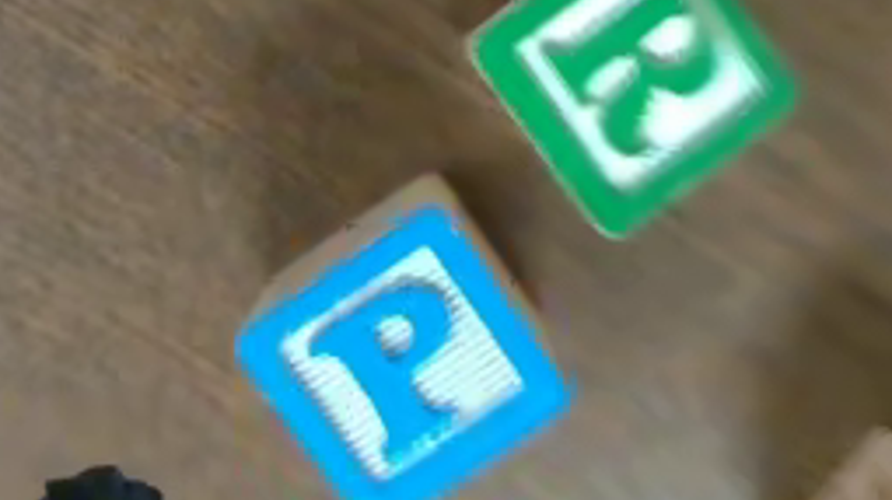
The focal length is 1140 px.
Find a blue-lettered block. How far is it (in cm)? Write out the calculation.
Location: (411, 382)
Opposite edges: (296, 434), (510, 281)
Size in the image = √((510 - 296)² + (434 - 281)²) = 263 px
Actual size ≈ 3.3 cm
Distance from the camera = focal length · actual size / size in the image = 1140 · 3.3 / 263 = 14.3 cm
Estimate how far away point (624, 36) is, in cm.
13.9
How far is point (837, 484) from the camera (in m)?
0.176
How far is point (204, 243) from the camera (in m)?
0.172
